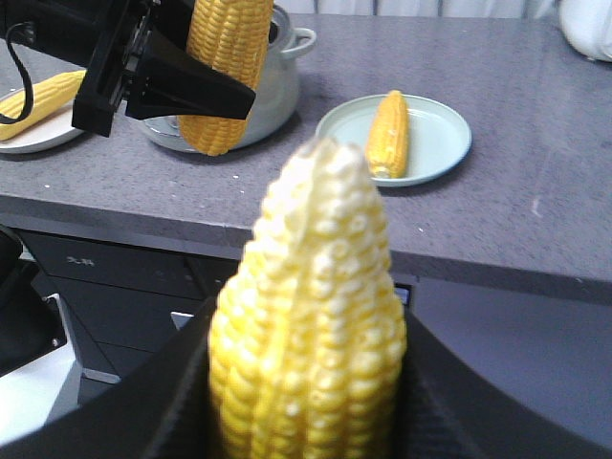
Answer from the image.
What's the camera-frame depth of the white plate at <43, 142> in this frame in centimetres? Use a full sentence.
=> The estimated depth of the white plate at <43, 142> from the camera is 69.2 cm.
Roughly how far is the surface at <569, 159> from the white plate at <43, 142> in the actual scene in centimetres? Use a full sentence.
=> distance from the surface at <569, 159> to the white plate at <43, 142> is roughly 72.4 cm
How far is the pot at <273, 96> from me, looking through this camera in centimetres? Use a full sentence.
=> Seen from the camera, the pot at <273, 96> lies at a depth of 64.7 cm.
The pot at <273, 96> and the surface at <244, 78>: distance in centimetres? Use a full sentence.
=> The segment joining the pot at <273, 96> and the surface at <244, 78> has a length of 35.7 cm.
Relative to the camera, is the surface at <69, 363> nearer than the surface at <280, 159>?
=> yes
